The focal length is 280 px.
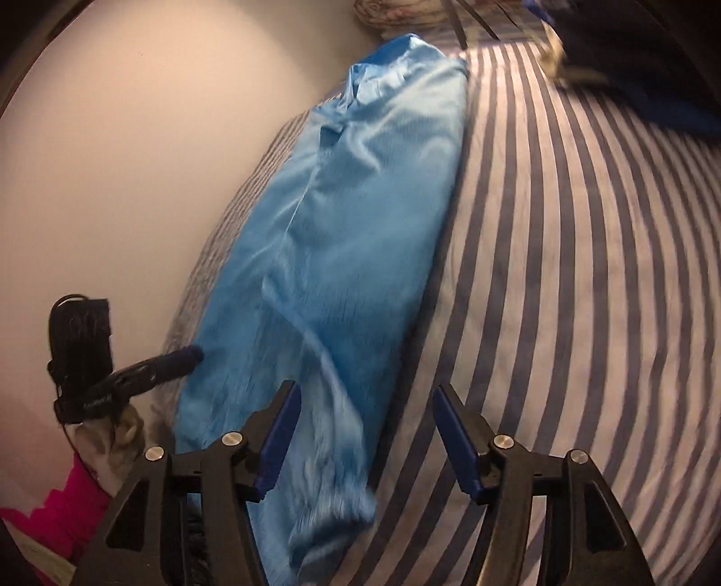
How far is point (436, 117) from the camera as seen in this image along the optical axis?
0.207 metres

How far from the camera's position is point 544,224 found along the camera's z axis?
137 millimetres

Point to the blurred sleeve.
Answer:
(325, 486)

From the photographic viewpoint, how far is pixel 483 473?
0.064 m

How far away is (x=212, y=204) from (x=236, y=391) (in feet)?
1.543

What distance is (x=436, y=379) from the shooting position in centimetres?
14.7

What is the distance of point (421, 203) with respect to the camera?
0.582ft

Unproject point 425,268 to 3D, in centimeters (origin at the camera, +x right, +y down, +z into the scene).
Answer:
(3.9, -2.5, 16.4)

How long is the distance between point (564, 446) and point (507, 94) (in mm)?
322

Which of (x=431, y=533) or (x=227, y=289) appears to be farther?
(x=227, y=289)

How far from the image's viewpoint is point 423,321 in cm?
16.5

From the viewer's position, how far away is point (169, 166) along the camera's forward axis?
415 millimetres

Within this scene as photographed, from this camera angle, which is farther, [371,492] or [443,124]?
[443,124]

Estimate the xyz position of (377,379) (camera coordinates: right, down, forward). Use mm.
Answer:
(9, 40, 153)

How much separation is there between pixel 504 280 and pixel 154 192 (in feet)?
1.993

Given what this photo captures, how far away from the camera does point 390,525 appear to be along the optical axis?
12.7cm

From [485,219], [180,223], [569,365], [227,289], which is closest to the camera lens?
[569,365]

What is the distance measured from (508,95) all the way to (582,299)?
0.807 ft
